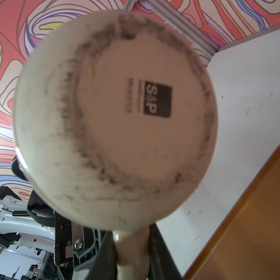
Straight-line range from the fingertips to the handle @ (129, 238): 1.2 in.
